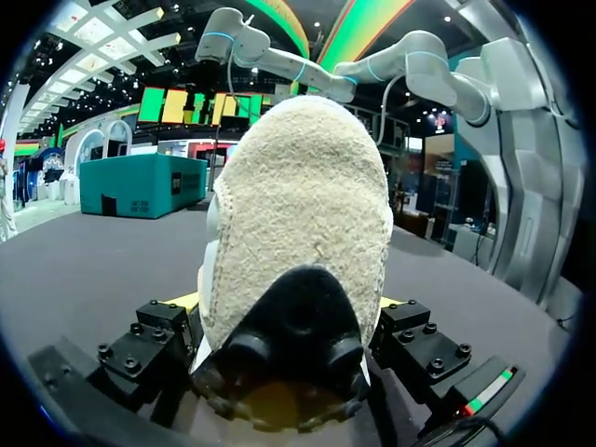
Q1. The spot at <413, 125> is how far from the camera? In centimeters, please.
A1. Roughly 362.1 centimeters.

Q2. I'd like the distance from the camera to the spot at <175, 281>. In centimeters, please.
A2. I'd say 15.8 centimeters.

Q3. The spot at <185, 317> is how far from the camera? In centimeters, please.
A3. Close to 6.8 centimeters.

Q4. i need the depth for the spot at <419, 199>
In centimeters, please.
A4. The spot at <419, 199> sits about 362.5 centimeters away.

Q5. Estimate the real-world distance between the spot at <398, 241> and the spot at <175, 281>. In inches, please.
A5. Roughly 15.5 inches in a straight line.

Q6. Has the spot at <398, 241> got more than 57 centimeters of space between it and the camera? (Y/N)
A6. N.

